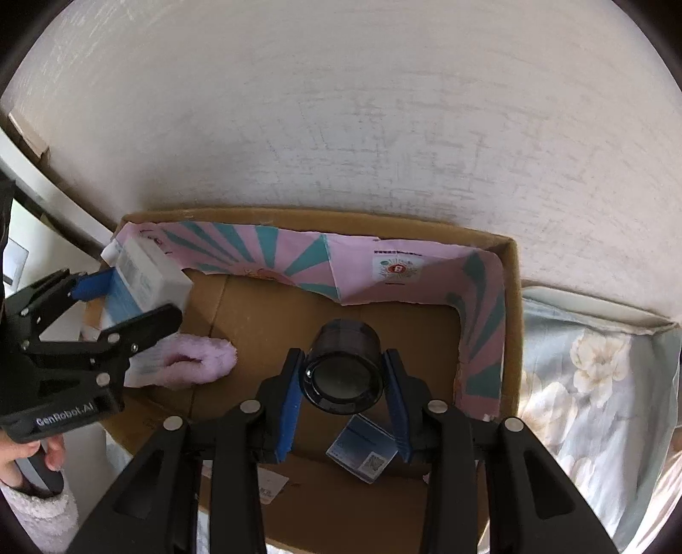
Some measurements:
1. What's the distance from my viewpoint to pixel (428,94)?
Depth: 8.2cm.
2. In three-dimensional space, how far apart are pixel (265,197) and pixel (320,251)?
I get 5.7cm.
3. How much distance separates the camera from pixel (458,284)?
It's roughly 16.0cm from the lens.
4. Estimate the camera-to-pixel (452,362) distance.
18.0cm from the camera.
